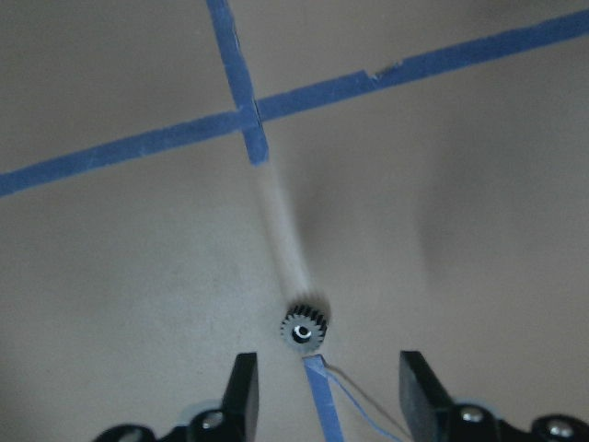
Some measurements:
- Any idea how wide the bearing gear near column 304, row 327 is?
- 2.2 centimetres
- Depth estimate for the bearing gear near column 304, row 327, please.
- 21.7 centimetres
